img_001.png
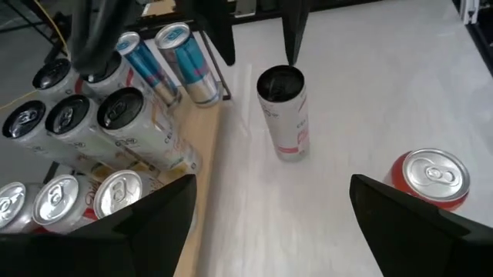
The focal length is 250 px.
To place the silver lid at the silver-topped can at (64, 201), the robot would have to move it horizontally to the left in the image.
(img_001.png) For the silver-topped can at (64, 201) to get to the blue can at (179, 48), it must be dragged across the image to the right.
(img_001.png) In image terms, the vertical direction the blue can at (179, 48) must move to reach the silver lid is down.
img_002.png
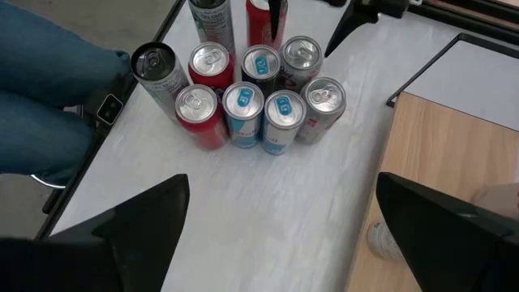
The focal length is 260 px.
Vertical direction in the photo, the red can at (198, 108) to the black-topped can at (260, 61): up.
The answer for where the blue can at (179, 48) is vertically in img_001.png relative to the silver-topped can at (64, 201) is up.
